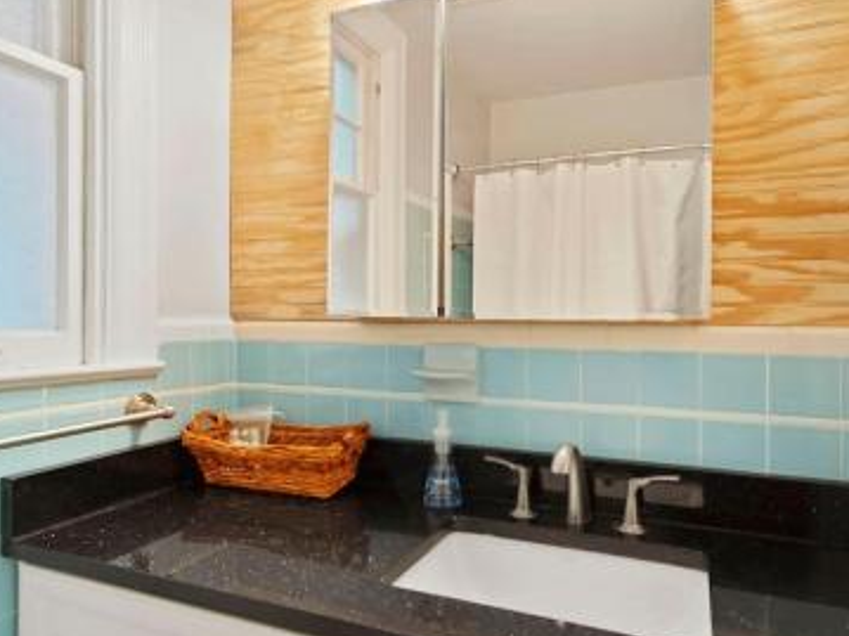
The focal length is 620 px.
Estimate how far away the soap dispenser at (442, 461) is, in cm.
116.3
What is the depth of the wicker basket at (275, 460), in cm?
122.2
